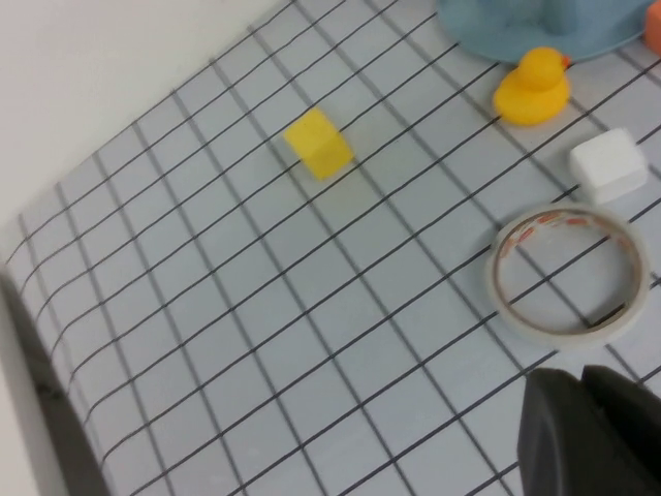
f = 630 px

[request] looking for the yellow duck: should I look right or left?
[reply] Right.
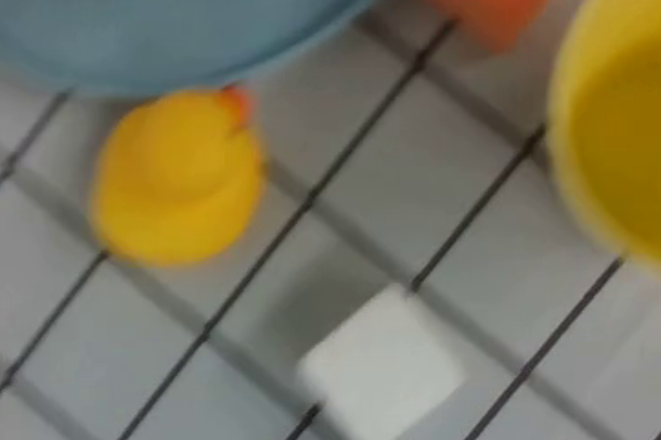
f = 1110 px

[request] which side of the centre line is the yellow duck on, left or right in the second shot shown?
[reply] Left.
